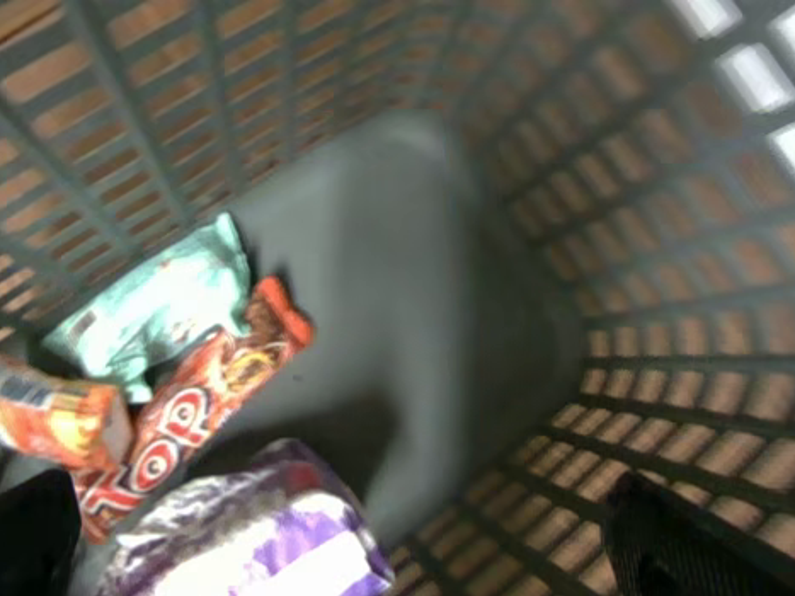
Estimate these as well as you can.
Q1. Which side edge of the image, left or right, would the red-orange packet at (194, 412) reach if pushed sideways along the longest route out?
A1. right

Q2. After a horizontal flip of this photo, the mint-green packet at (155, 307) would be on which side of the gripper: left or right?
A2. right

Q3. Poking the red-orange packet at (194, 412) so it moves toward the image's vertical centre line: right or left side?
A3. left

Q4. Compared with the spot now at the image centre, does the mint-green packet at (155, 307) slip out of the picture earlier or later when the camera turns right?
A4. earlier

